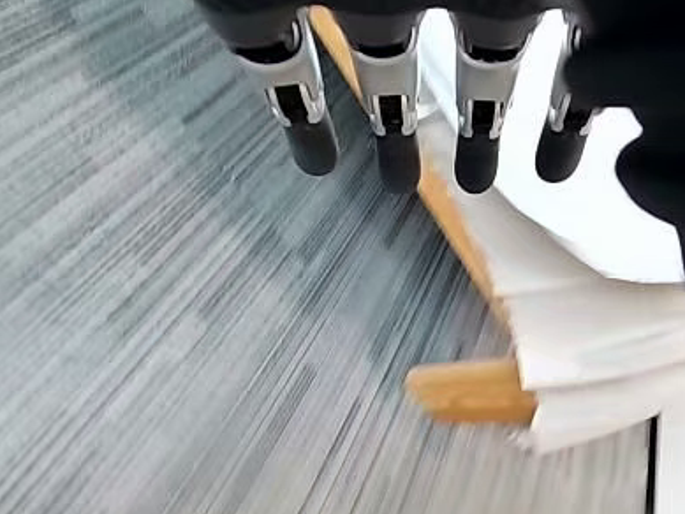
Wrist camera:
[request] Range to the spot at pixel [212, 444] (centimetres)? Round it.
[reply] That's 62 cm.
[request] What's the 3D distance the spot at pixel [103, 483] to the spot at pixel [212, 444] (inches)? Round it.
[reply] ~4 in
